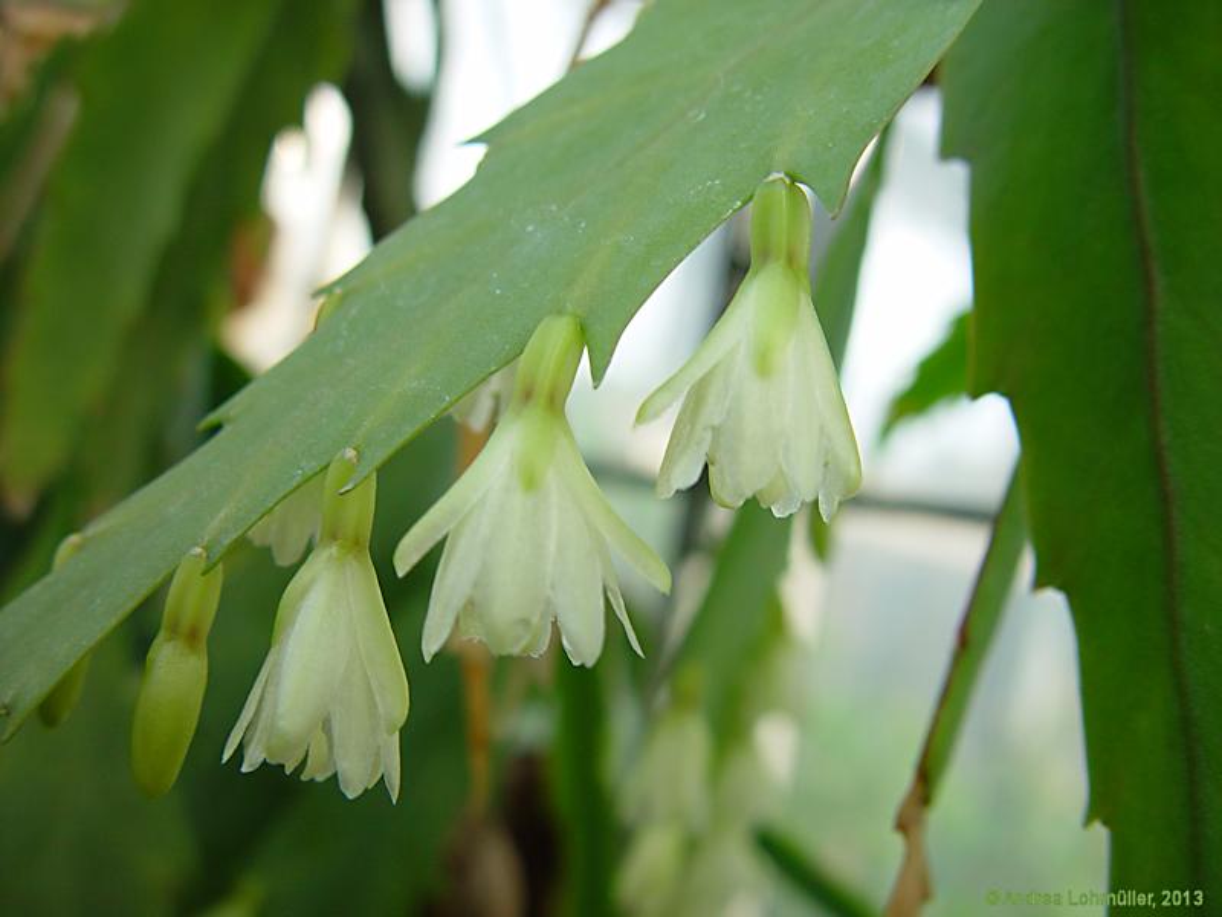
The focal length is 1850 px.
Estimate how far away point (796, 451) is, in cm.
10.1
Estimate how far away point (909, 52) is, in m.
0.104
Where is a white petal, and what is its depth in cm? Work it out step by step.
Position in the image: (831, 422)
Edges: (811, 311), (830, 518)
Size in pixels = √((830 - 811)² + (518 - 311)²) = 208 px
Actual size ≈ 1.2 cm
Depth = focal length · actual size / size in pixels = 1850 · 1.2 / 208 = 10.7 cm
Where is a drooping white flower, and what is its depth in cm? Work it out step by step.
Position in the image: (529, 528)
Edges: (517, 653), (553, 317)
Size in pixels = √((553 - 517)² + (653 - 317)²) = 338 px
Actual size ≈ 1.9 cm
Depth = focal length · actual size / size in pixels = 1850 · 1.9 / 338 = 10.4 cm
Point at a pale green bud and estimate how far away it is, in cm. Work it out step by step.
Position in the image: (174, 676)
Edges: (150, 795), (202, 550)
Size in pixels = √((202 - 150)² + (795 - 550)²) = 250 px
Actual size ≈ 1.4 cm
Depth = focal length · actual size / size in pixels = 1850 · 1.4 / 250 = 10.4 cm
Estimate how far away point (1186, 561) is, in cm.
11.5
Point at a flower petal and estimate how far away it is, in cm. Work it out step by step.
Position in the image: (376, 644)
Edges: (355, 555), (397, 728)
Size in pixels = √((397 - 355)² + (728 - 555)²) = 178 px
Actual size ≈ 1.0 cm
Depth = focal length · actual size / size in pixels = 1850 · 1.0 / 178 = 10.4 cm
